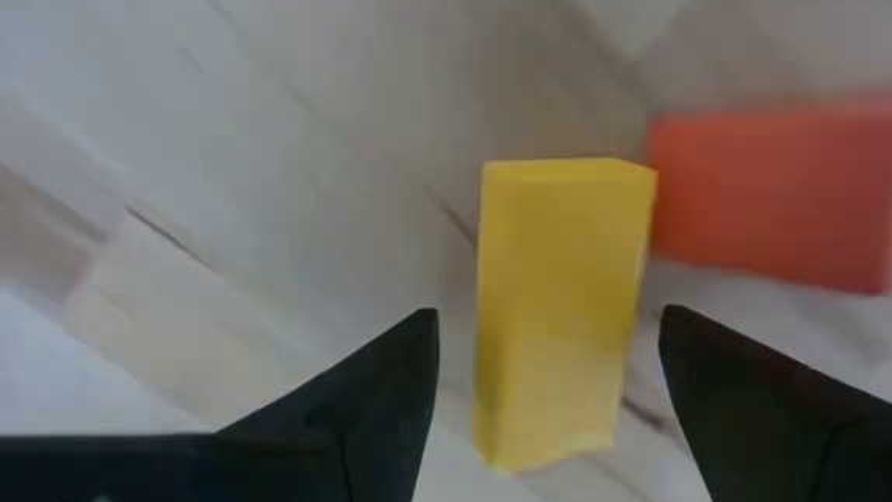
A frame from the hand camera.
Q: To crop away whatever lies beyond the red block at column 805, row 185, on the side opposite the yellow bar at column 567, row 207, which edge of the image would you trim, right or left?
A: Right
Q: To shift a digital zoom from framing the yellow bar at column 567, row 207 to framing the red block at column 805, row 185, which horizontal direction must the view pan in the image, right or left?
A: Right
